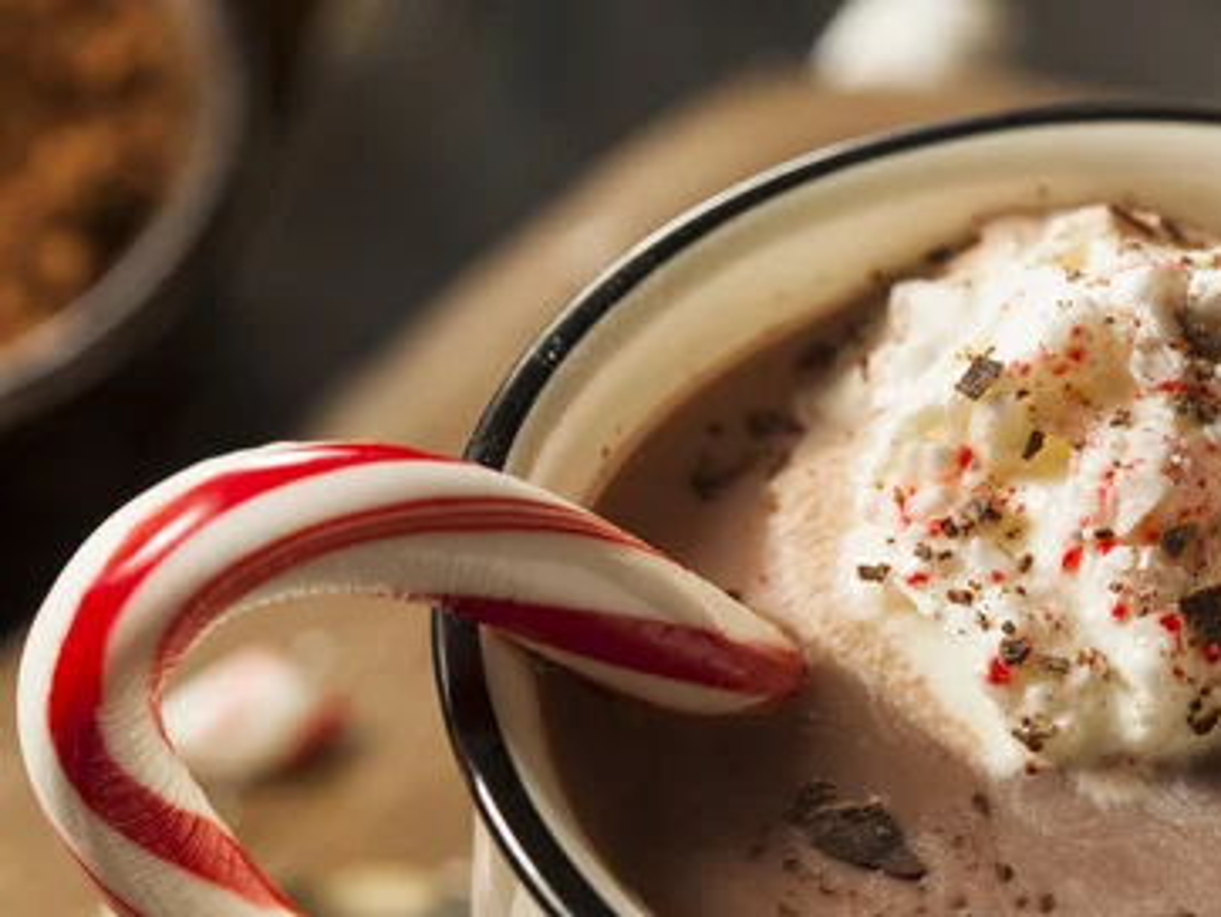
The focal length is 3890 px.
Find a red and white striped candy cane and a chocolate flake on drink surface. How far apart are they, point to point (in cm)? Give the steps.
Red and white striped candy cane: at (322, 554), depth ≈ 22.0 cm
Chocolate flake on drink surface: at (855, 831), depth ≈ 23.2 cm
Gap in the image plane ≈ 3.4 cm
Depth gap = 23.2 − 22.0 = 1.2 cm
Straight-line distance = √(gap in the image plane² + depth gap²) = √(3.4² + 1.2²) = 3.6 cm
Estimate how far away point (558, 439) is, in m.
0.245
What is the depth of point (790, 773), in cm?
23.6
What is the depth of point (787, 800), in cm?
23.4
